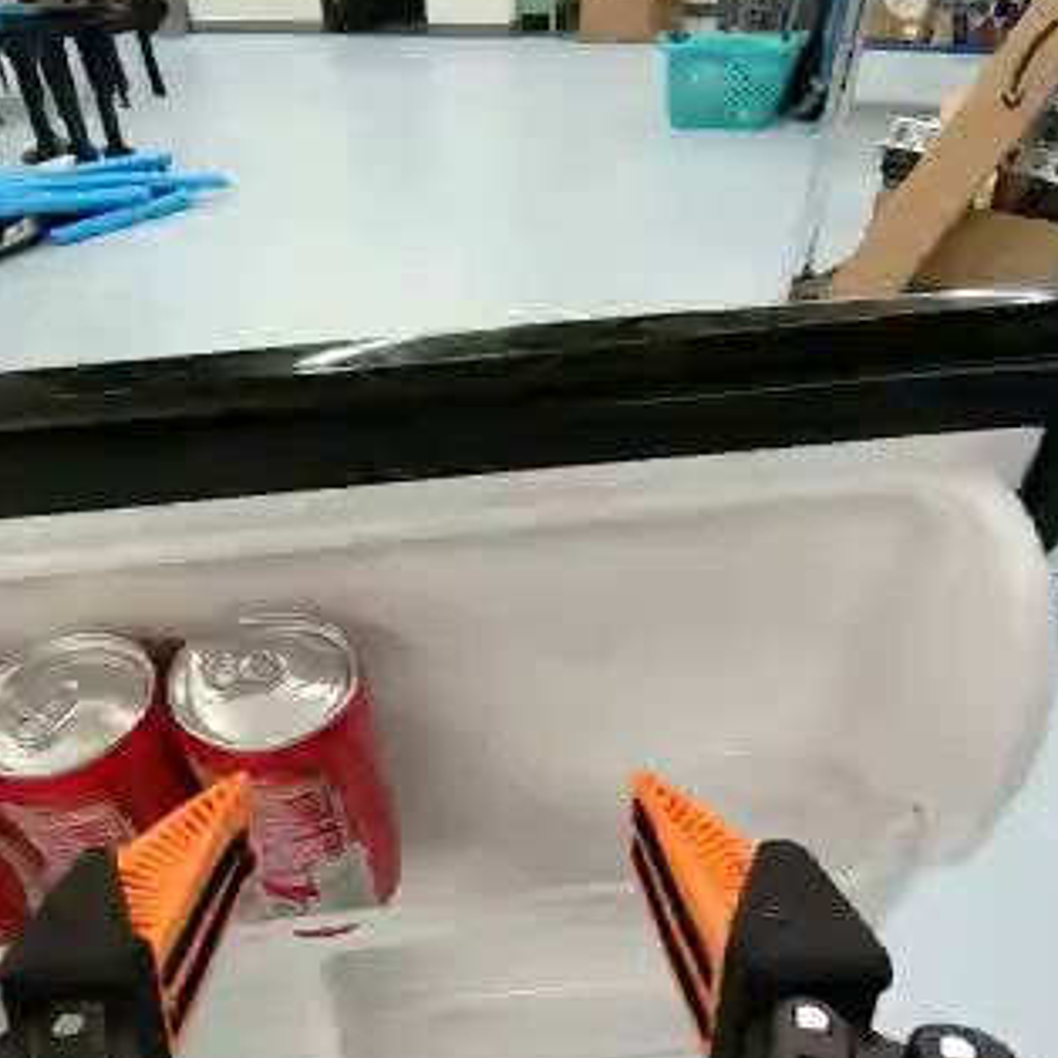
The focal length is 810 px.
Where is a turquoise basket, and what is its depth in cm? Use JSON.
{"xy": [729, 75], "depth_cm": 333.1}
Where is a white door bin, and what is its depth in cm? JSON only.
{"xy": [742, 628], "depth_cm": 26.3}
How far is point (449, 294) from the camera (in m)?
2.344
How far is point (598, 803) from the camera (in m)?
0.307
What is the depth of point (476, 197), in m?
2.991
